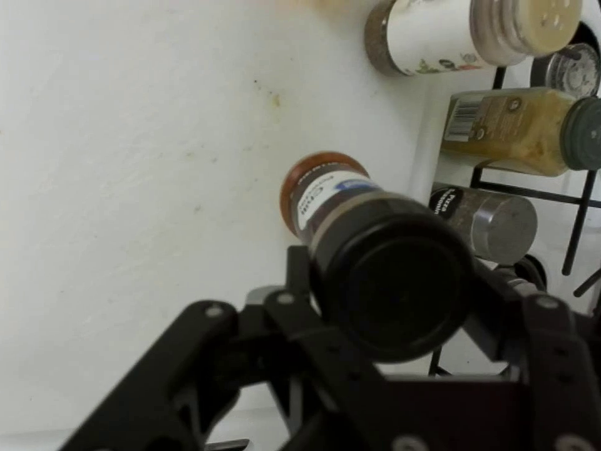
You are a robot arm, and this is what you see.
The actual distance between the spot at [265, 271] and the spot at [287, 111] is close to 0.095 m.
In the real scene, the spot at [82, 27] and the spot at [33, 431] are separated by 0.206 m, point to point.
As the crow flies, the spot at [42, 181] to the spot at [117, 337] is 0.090 m.
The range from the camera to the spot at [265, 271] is 0.276 m.
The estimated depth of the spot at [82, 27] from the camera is 0.211 m.
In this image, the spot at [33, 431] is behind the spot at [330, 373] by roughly 0.151 m.
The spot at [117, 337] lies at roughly 0.247 m from the camera.
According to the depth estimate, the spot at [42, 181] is 0.217 m from the camera.
